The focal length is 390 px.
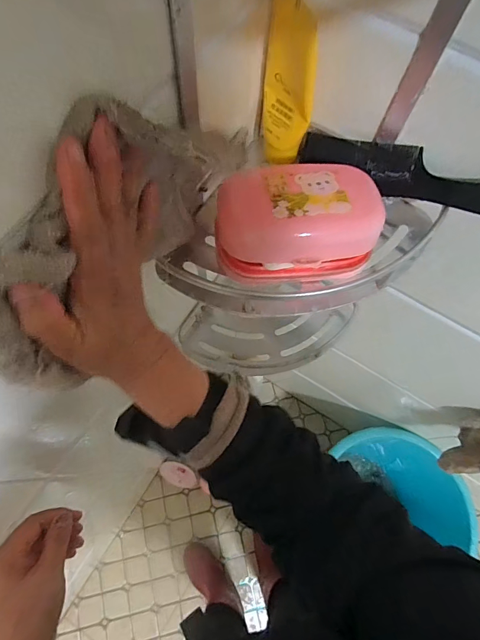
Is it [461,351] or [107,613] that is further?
[107,613]

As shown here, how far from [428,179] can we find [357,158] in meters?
0.072

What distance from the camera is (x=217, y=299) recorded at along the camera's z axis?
0.354 meters

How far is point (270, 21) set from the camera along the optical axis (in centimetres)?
31.4

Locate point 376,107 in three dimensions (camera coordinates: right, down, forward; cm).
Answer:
(11.9, -18.6, 33.9)

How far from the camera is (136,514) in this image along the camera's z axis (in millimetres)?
1188

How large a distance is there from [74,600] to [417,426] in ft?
3.474

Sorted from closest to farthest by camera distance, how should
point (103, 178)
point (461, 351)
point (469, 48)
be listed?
point (103, 178) → point (469, 48) → point (461, 351)

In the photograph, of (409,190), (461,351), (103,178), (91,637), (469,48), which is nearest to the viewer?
(103,178)

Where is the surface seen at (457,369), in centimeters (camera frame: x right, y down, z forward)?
(34.7, 7.9, 61.7)

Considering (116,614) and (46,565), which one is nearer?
(46,565)

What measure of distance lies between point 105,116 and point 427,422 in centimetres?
90.6

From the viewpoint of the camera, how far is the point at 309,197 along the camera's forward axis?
0.319m

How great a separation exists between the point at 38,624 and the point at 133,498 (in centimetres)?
94.8

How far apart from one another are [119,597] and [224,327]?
0.973 metres

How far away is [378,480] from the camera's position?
1229 millimetres

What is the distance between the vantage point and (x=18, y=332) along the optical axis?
0.221 metres

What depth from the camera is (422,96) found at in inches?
12.18

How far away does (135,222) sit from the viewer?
0.878ft

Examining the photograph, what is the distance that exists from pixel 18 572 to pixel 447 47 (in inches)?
20.75

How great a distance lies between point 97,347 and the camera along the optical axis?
0.254 metres

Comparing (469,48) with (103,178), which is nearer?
(103,178)

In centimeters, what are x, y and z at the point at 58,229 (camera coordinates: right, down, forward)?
(-9.9, -4.9, 21.1)
